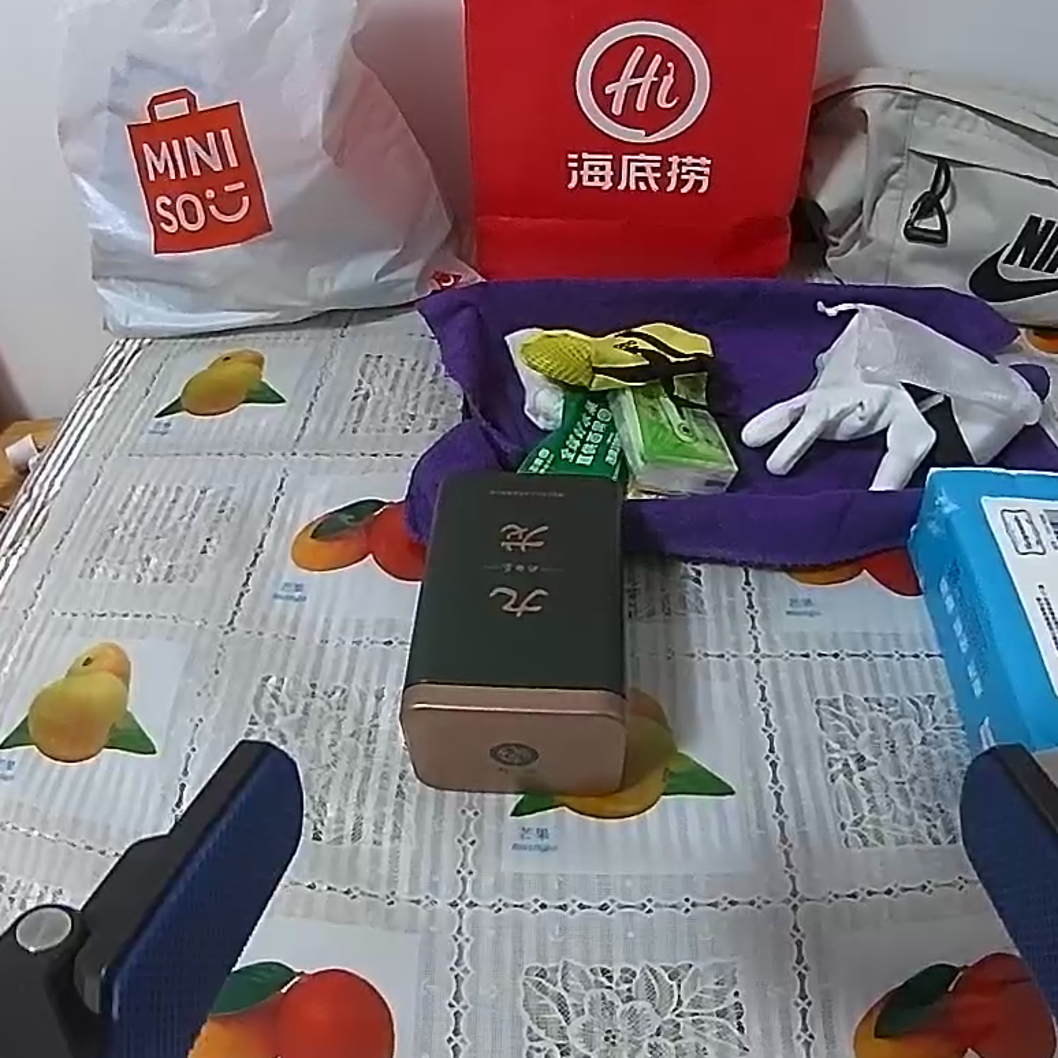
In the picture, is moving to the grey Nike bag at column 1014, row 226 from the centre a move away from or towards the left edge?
away from

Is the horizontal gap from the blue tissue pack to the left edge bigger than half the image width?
yes

